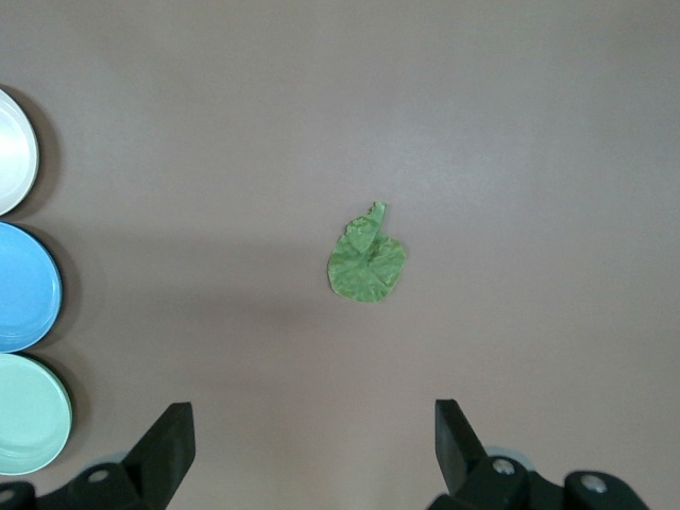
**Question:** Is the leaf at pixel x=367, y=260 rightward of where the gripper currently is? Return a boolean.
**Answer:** True

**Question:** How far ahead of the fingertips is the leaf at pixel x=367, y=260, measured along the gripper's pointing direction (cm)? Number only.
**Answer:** 43.2

